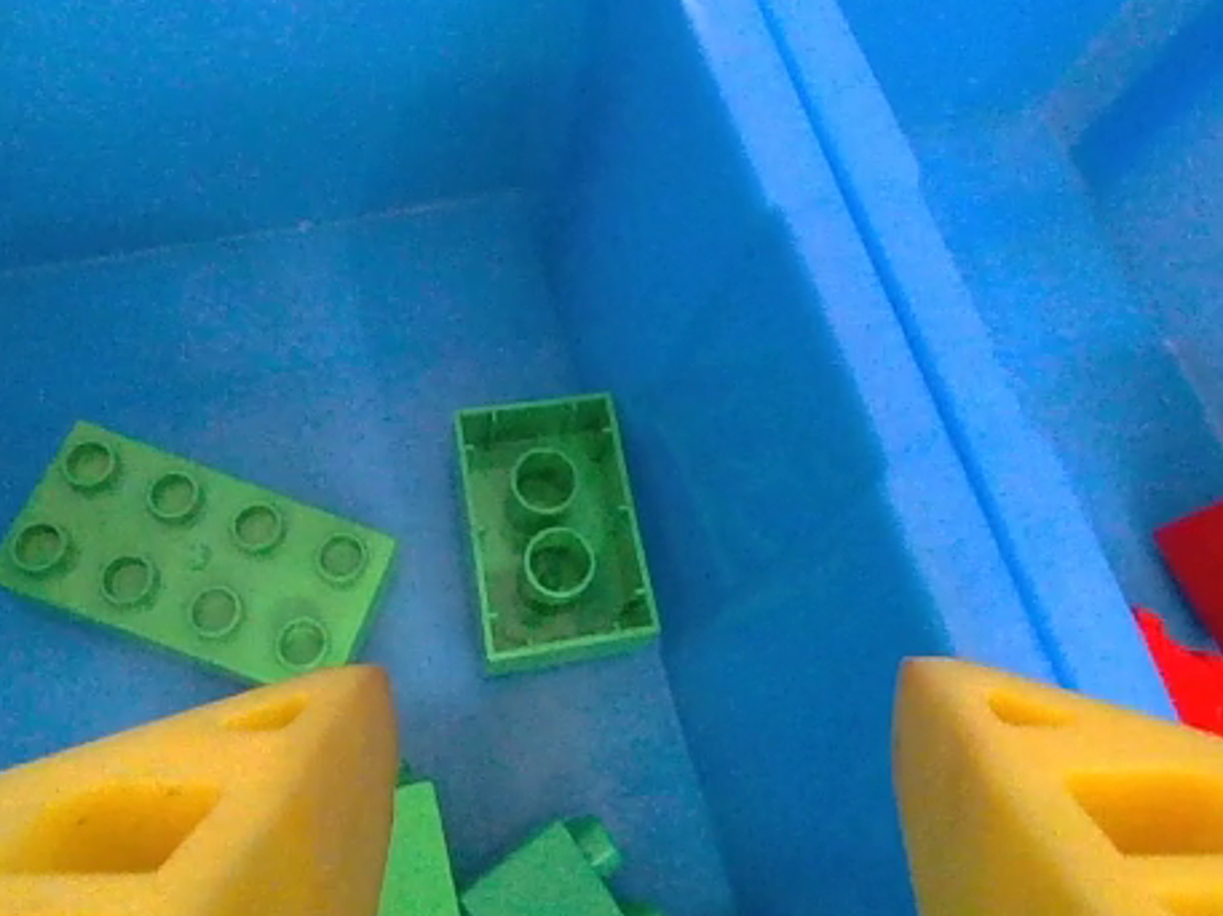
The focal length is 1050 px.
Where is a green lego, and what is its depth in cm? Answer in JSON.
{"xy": [140, 539], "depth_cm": 18.5}
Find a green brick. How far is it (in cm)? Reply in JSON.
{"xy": [544, 911], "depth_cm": 16.0}
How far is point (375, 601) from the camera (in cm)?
19.3
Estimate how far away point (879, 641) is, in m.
0.126
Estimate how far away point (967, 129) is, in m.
0.281
